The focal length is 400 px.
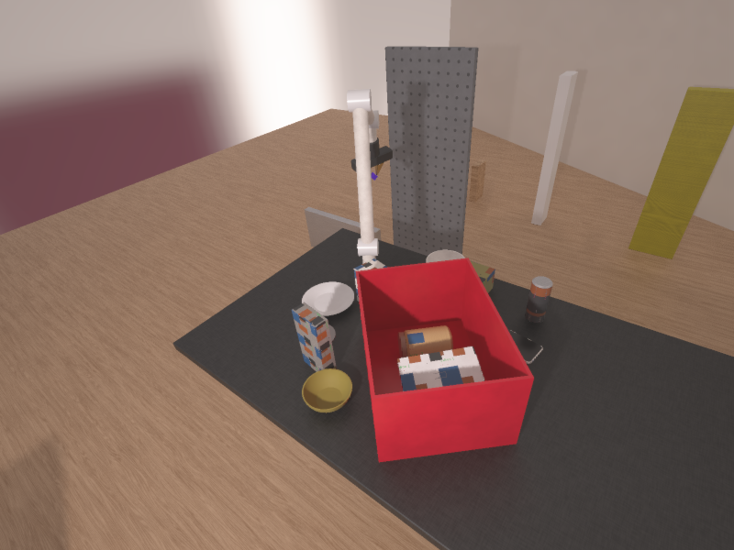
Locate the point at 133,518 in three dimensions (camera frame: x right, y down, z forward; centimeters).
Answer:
(-94.9, 99.0, 161.5)

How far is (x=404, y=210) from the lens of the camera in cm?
239.0

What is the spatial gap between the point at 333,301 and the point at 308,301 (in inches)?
3.14

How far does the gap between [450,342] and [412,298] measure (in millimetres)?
165

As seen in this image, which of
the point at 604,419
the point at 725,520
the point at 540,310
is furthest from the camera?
the point at 540,310

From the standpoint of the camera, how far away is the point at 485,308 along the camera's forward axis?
0.935 meters

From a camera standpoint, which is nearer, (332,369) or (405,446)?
(405,446)

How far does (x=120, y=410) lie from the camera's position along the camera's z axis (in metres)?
2.051

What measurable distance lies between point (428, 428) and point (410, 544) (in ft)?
3.165

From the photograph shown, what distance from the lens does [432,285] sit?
1.085 metres

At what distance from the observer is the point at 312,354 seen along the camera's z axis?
40.13 inches

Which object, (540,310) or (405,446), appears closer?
(405,446)

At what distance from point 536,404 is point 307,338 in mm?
567

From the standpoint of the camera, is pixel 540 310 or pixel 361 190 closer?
pixel 540 310

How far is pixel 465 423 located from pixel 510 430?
0.109 metres

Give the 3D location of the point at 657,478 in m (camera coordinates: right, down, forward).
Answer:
(0.570, 0.399, 0.780)

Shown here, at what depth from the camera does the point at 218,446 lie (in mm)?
1842

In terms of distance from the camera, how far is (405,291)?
1088 mm

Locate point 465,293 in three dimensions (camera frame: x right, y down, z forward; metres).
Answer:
(0.271, 0.052, 1.093)

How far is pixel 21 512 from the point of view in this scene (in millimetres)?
1667

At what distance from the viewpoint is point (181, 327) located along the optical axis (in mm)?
2530

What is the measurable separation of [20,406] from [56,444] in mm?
418

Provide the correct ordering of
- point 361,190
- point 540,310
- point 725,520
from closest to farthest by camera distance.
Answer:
1. point 725,520
2. point 540,310
3. point 361,190
